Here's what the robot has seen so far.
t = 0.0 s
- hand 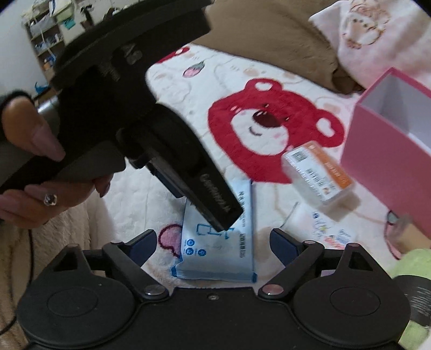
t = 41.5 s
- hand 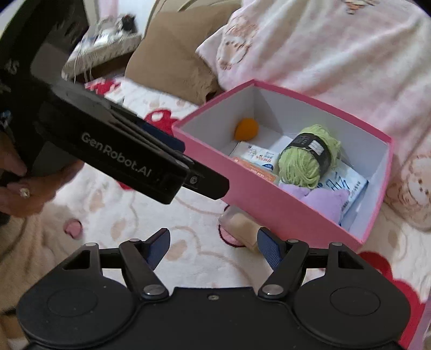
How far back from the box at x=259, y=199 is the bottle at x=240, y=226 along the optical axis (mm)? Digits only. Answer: 36
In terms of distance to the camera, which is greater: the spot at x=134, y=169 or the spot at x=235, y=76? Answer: spot at x=235, y=76
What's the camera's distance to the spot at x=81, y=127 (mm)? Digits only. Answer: 68
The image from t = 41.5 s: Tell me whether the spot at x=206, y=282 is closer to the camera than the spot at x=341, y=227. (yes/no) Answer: No.
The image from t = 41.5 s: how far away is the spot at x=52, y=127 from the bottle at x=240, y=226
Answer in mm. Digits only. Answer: 240
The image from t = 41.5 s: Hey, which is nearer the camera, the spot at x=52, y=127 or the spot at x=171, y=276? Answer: spot at x=52, y=127
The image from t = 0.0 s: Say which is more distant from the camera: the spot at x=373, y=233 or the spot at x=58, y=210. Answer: spot at x=373, y=233
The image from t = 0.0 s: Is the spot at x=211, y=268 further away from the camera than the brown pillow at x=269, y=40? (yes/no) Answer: No.
